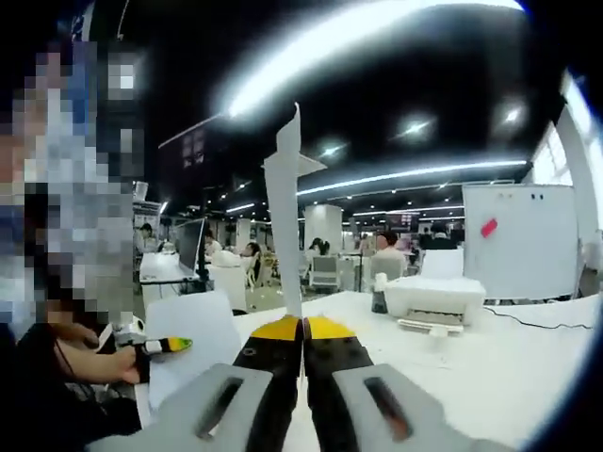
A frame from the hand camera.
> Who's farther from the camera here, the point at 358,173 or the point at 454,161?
The point at 358,173
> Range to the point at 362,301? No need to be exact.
1.0 meters
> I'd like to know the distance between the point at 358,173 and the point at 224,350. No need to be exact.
4.2 meters
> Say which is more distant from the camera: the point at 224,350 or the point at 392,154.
The point at 392,154
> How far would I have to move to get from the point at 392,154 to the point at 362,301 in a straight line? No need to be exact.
3.1 meters
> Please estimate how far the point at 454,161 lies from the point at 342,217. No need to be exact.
3.6 meters
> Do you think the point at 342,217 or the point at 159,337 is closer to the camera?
The point at 159,337
